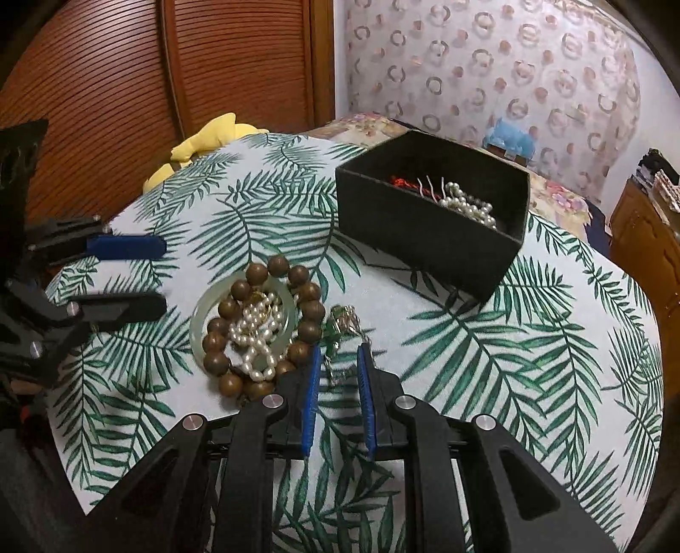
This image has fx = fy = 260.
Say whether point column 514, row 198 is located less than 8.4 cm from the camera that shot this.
no

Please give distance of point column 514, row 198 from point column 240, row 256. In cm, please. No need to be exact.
25 cm

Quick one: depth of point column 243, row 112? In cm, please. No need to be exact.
86 cm

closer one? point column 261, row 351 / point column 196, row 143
point column 261, row 351

